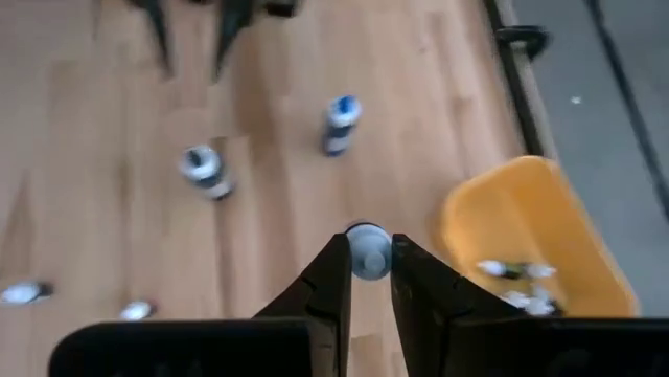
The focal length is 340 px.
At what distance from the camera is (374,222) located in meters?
0.406

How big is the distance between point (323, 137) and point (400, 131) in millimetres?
115

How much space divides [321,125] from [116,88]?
250 millimetres

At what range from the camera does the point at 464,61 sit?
1.585 feet

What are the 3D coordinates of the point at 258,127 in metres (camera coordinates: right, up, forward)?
(-0.100, 0.076, 0.415)

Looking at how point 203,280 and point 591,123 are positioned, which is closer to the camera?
point 203,280

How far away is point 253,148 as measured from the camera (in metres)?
0.408

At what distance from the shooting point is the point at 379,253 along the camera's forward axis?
0.343ft

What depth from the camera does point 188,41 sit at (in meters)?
0.430

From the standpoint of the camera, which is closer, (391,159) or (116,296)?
(116,296)

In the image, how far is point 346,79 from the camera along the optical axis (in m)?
0.449

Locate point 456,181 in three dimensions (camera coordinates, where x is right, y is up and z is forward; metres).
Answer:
(0.149, 0.010, 0.435)

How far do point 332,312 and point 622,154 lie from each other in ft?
6.249

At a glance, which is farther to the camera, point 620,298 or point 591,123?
point 591,123

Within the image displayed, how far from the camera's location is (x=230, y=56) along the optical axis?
0.434 metres

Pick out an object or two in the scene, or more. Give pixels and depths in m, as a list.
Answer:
- bin [531,215]: 0.411 m
- small white-capped bottle [365,251]: 0.105 m

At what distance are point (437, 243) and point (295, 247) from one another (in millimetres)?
167

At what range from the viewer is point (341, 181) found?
0.413 metres
